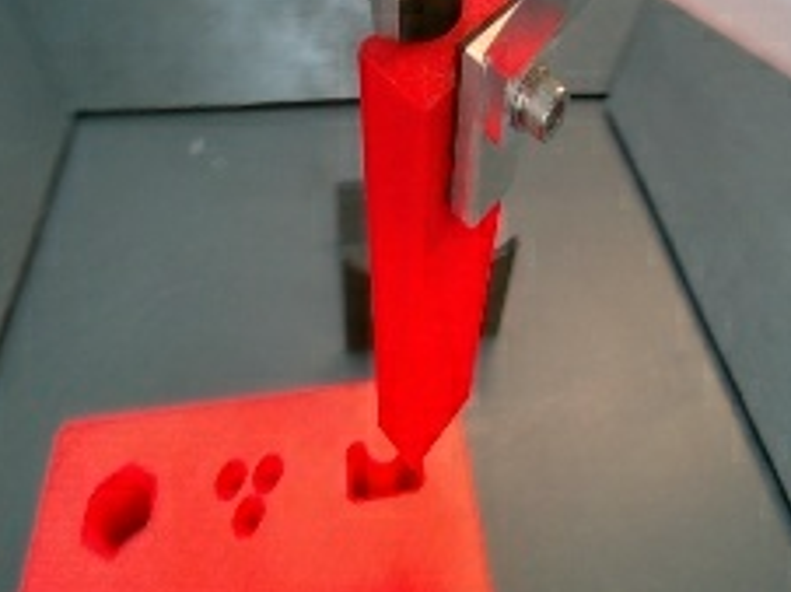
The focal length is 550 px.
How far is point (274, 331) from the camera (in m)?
0.412
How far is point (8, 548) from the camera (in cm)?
31.8
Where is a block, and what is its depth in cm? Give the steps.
Location: (274, 555)
Endpoints: (33, 548), (481, 548)
Span in pixels = 481 - 33 = 448 px
Actual span ≈ 22.7 cm
Depth = focal length × actual span / span in pixels = 550 × 22.7 / 448 = 27.9 cm
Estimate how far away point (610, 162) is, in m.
0.540
